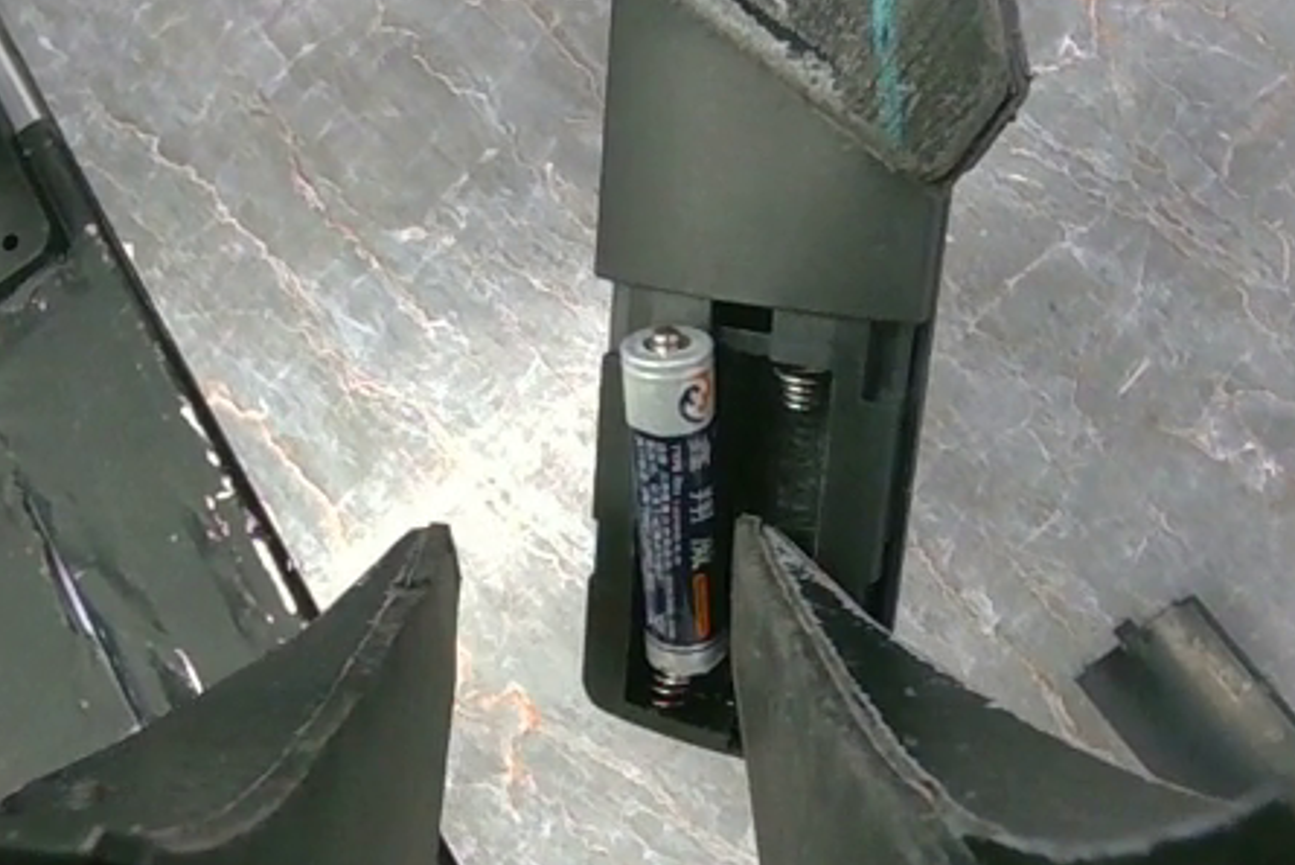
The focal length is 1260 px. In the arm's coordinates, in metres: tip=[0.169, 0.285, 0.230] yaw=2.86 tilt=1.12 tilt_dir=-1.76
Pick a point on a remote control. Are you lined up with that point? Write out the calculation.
Remote control: pixel (731, 184)
Going straight down, the gripper lands at: (597, 552)
Gap right in the picture ≈ 0.020 m
Gap up in the picture ≈ 0.036 m
Picture right, in the arm's axes = (cos(yaw), sin(yaw)) = (cos(2.86), sin(2.86)) = (-0.961, 0.278)
Picture up, in the arm's axes = (-sin(yaw), cos(yaw)) = (-0.278, -0.961)
Move = gap right * picture right + gap up * picture up = 0.020 * (-0.961, 0.278) + 0.036 * (-0.278, -0.961) = (-0.029, -0.029) m
Target = tip + move = (0.169, 0.285) + (-0.029, -0.029) = (0.140, 0.256) m
Length of the move = sqrt((-0.029)^2 + (-0.029)^2) = 0.041 m
Lined up (within 0.02 m)? 0.041 >= 0.02, so no
